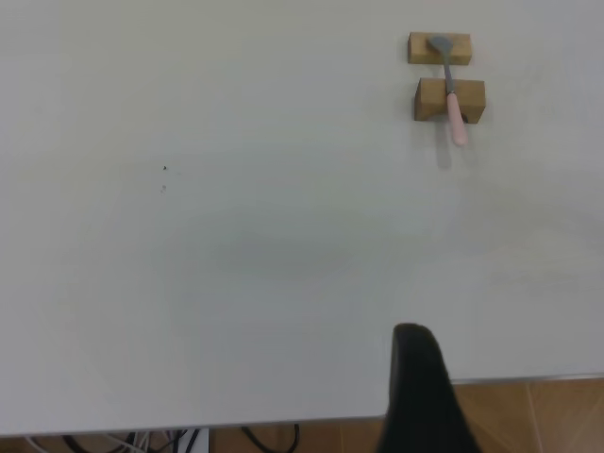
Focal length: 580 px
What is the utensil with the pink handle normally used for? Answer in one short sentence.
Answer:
It looks like a spoon, which is normally used for eating, scooping or stirring food.
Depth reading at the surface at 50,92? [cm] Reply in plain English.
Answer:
About 58.2 cm.
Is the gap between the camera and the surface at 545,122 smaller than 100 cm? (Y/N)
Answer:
Y
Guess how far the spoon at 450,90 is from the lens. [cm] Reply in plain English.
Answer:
Around 54.2 cm.
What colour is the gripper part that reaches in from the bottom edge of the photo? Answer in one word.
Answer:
Black
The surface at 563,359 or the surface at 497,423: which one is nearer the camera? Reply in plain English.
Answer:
The surface at 563,359 is nearer the lens.
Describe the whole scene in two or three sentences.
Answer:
A mostly empty white tabletop is seen from above, with a grey-headed, pink-handled utensil resting across two brown blocks near the top right. A dark gripper part reaches in from the bottom edge. Beyond the near edge of the table, a brown floor and some cables can be seen.
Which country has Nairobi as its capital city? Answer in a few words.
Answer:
Kenya
